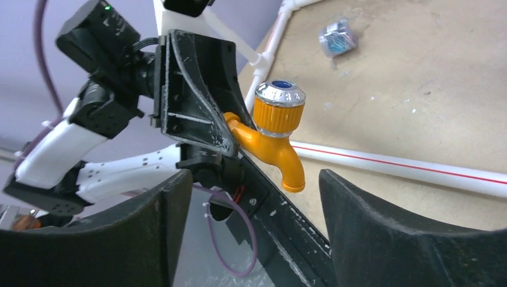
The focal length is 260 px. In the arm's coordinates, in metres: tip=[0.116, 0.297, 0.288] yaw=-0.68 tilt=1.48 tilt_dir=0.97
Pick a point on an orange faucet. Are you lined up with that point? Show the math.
Orange faucet: pixel (280, 98)
Spot straight below the gripper: (401, 244)
Error right in the picture ≈ 0.012 m (as if seen from straight overhead; perspective puts the point's pixel left of the landing spot)
Error up in the picture ≈ 0.058 m
Picture right, in the arm's axes = (cos(yaw), sin(yaw)) = (cos(-0.68), sin(-0.68)) = (0.778, -0.629)
Picture up, in the arm's axes = (-sin(yaw), cos(yaw)) = (0.629, 0.778)
Move = error right × picture right + error up × picture up = 0.012 × (0.778, -0.629) + 0.058 × (0.629, 0.778) = (0.046, 0.038) m
Target = tip + move = (0.116, 0.297) + (0.046, 0.038) = (0.162, 0.335) m
Distance to move = √(0.046² + 0.038²) = 0.060 m
Lined up (within 0.02 m)? 0.060 ≥ 0.02, so no
